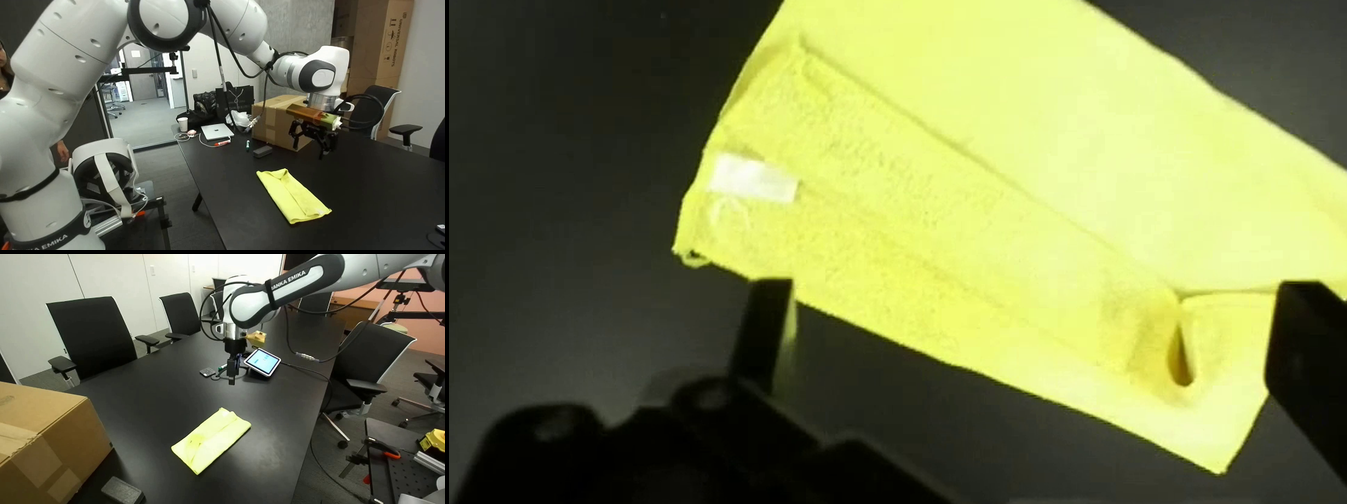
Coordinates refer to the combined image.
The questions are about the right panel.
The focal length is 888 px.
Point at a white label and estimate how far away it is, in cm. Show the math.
Position in the image: (752, 178)
Edge pixels: (712, 170), (796, 187)
Span in the image = √((796 - 712)² + (187 - 170)²) = 86 px
Physical span ≈ 3.8 cm
Distance = focal length × physical span / span in the image = 888 × 3.8 / 86 = 39.2 cm
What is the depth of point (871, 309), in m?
0.417
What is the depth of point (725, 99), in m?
0.387
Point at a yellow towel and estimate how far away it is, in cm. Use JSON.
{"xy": [1058, 109], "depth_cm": 40.7}
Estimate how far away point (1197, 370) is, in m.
0.452
